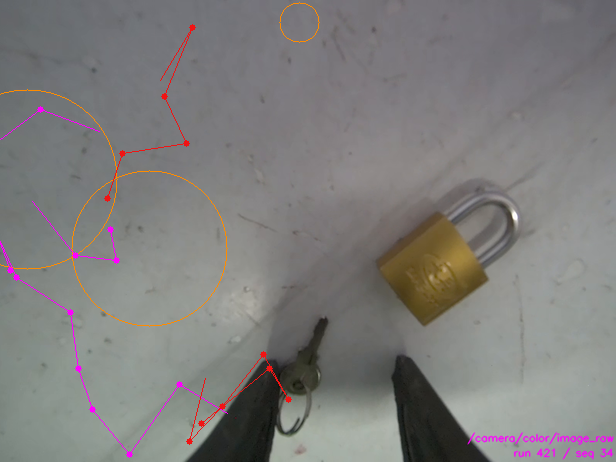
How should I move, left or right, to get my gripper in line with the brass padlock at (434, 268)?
right
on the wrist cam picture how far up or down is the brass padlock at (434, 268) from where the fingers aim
4.3 centimetres up
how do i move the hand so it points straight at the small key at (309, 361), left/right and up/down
0.8 centimetres left / 0.3 centimetres up
